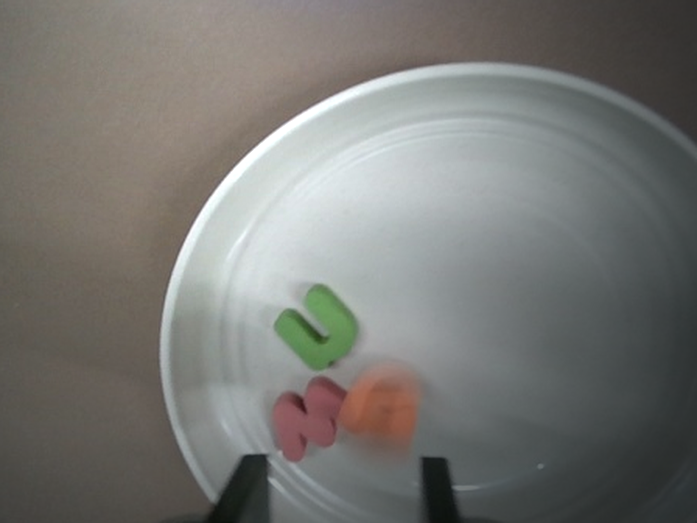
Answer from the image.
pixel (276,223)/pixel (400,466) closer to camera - pixel (276,223)
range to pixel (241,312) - 211 mm
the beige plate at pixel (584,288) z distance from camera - 202 mm
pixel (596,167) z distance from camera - 184 mm
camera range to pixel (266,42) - 193 mm
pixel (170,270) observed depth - 219 mm
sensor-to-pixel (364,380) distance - 219 mm
